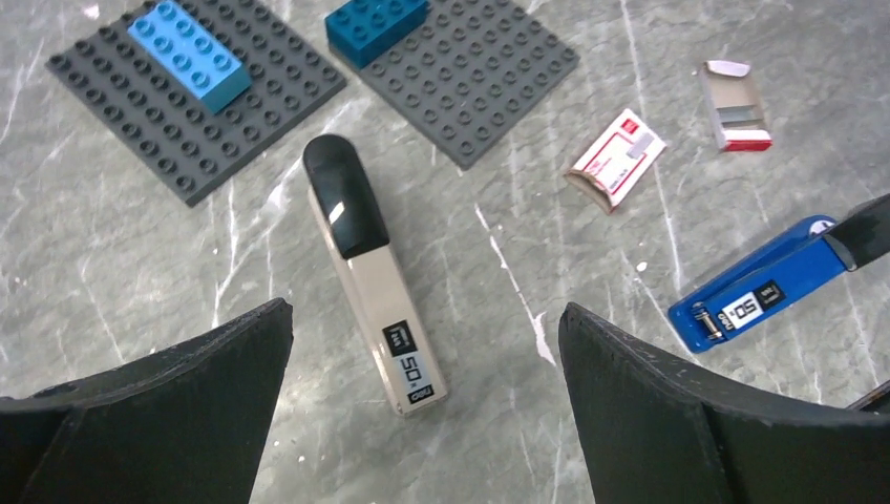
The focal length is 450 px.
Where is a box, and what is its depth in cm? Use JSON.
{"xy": [734, 102], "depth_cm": 33.7}
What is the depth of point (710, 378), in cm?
8.5
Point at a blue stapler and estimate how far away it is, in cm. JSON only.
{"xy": [826, 247], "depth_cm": 25.9}
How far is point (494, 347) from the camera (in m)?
0.267
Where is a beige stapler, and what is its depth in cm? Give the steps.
Position in the image: (341, 193)
Edge pixels: (318, 136), (420, 408)
Apparent span = √((420 - 318)² + (408 - 136)²) = 290 px
Actual span ≈ 14.3 cm
Depth = focal length × actual span / apparent span = 450 × 14.3 / 290 = 22.2 cm
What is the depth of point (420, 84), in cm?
30.3
